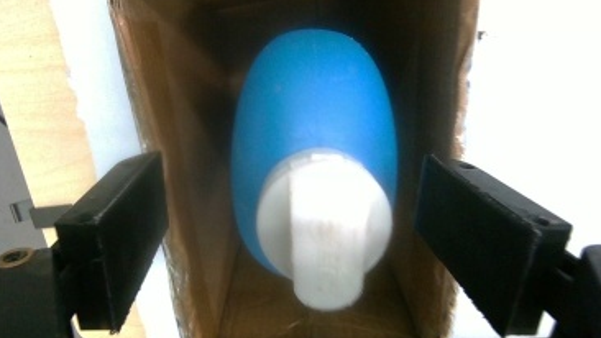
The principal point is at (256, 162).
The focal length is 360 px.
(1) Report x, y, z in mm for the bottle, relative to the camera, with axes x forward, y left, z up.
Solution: [82, -14, 6]
